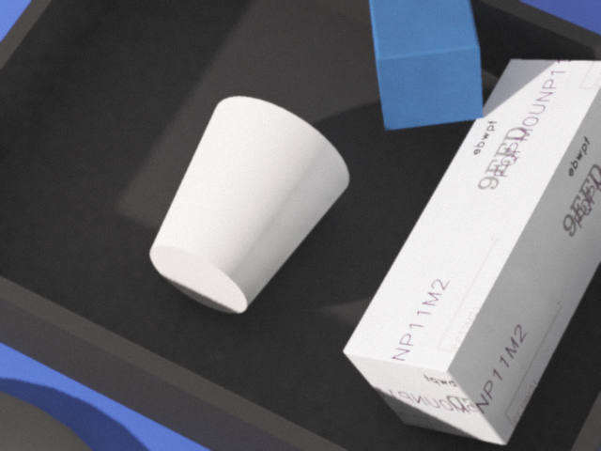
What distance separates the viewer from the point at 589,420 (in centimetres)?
86.0

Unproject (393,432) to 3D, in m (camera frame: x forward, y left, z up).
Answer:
(0.935, -0.051, -0.114)

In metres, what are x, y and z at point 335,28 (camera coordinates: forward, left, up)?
(1.062, -0.022, 0.123)

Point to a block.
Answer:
(426, 61)

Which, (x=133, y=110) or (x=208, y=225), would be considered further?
(x=133, y=110)

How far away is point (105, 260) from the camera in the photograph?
98.9 cm

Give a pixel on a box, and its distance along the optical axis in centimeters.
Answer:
[493,259], 88.2 centimeters

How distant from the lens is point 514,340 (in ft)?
2.91

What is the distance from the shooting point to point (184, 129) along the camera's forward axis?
103.0cm

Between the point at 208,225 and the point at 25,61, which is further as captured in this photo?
the point at 25,61

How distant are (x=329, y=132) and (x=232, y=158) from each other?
11.6 cm

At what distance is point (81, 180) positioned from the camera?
101.4 centimetres

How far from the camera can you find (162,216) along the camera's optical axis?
3.286ft

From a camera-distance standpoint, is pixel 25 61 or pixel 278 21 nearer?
pixel 25 61

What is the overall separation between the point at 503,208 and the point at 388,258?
10.4 cm

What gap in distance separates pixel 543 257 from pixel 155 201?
0.24 m

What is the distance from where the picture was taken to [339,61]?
1.05m

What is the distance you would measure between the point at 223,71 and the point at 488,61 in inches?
6.38

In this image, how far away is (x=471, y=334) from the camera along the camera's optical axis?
86.1 centimetres
